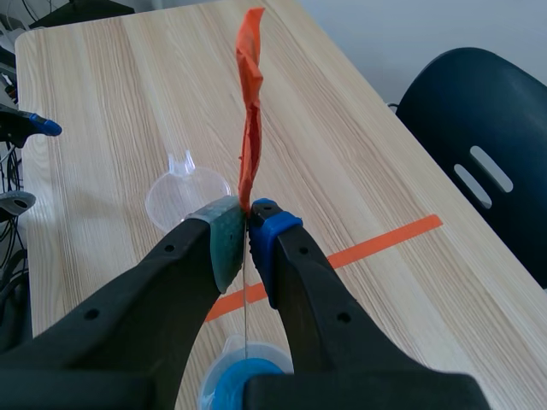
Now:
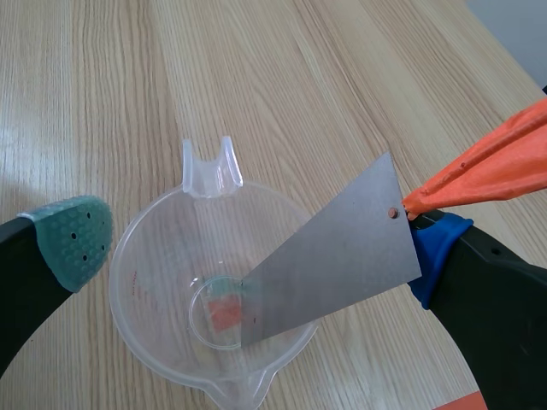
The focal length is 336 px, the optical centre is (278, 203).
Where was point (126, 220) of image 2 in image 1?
[144, 199]
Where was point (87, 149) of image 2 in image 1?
[118, 167]
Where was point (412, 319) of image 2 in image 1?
hidden
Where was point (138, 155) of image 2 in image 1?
[146, 167]
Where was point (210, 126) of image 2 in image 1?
[183, 147]
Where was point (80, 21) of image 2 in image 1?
[102, 96]
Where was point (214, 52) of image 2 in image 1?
[182, 105]
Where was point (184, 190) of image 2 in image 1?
[170, 172]
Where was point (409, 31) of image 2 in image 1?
[301, 74]
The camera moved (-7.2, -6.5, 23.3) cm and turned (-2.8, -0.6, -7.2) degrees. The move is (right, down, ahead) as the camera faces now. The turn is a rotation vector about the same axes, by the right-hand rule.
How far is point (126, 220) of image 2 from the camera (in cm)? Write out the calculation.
Same point in image 1: (144, 199)
Lens distortion: small
With the camera's turn undone = (144, 199) rotated by (2.8, 0.6, 7.2) degrees = (150, 166)
Parallax in y = 166 - 220 = -54 px
Pixels from centre = 166 - 203 = -37 px
Depth = (focal length · move down - pixels from centre · move ahead) / parallax = (336 · (-6.5) - (-37) · 23.3) / (-54) = (-2184 - (-862.1)) / (-54) = -1321.9 / (-54) = 24.5 cm
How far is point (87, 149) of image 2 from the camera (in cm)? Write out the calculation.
Same point in image 1: (118, 167)
Lens distortion: small
With the camera's turn undone = (118, 167) rotated by (2.8, 0.6, 7.2) degrees = (128, 131)
Parallax in x = 128 - 87 = 41 px
Pixels from centre = 128 - 278 = -150 px
Depth = (focal length · move right - pixels from centre · move ahead) / parallax = (336 · (-7.2) - (-150) · 23.3) / 41 = (-2419.2 - (-3495)) / 41 = 1075.8 / 41 = 26.2 cm
